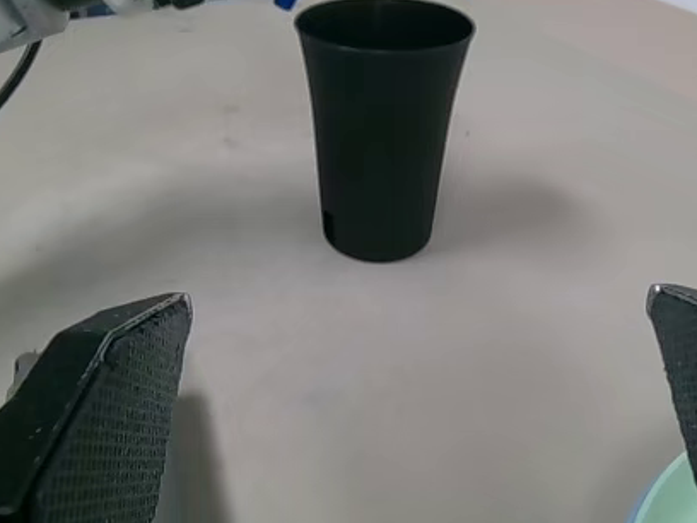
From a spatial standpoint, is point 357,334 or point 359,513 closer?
point 359,513

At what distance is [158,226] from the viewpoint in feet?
1.195

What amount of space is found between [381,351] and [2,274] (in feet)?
0.638

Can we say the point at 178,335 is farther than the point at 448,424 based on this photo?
No

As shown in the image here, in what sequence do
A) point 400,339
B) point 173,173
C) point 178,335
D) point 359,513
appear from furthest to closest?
point 173,173 → point 400,339 → point 359,513 → point 178,335

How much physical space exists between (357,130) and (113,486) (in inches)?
9.03

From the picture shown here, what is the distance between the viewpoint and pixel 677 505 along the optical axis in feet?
0.648

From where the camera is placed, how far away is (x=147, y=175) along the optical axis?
1.331 ft

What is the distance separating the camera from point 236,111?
1.561 ft

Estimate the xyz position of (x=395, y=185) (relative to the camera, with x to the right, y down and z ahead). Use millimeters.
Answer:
(21, -34, 303)

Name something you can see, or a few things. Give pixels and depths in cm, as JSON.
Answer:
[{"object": "cup", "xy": [385, 125], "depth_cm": 28.2}]

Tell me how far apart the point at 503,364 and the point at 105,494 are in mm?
234

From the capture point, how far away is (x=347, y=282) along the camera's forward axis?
328mm

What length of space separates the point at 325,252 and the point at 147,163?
0.144 m

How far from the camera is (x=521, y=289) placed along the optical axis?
32.4cm

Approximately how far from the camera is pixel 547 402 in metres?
0.267

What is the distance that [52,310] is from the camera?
313 mm

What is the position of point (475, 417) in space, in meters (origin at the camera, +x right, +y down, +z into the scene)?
(0.050, 0.062, 0.262)
